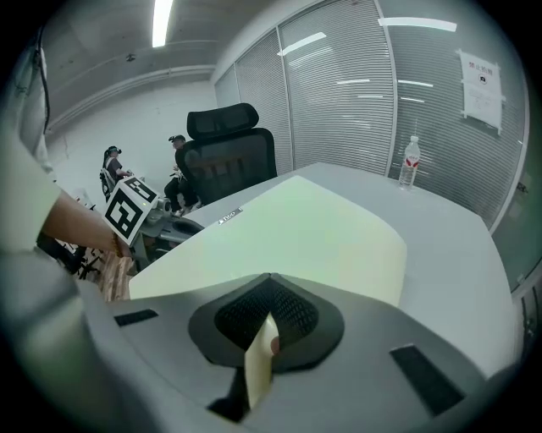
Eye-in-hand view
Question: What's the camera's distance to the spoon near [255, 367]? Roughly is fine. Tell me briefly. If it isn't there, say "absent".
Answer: absent

Question: Give the pixel coordinates of an office chair. If it isn't there, say "absent".
Answer: [229, 139]

Question: Along the viewing direction, how far away is pixel [318, 130]? Roughly is fine. Tell me briefly.
Answer: The z-distance from the camera to pixel [318, 130] is 1106 mm.

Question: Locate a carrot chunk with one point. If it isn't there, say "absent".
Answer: absent

Question: Tell me the distance from the viewpoint to pixel [256, 112]. Roughly is fine. Tell me briefly.
Answer: The depth of pixel [256, 112] is 543 mm.

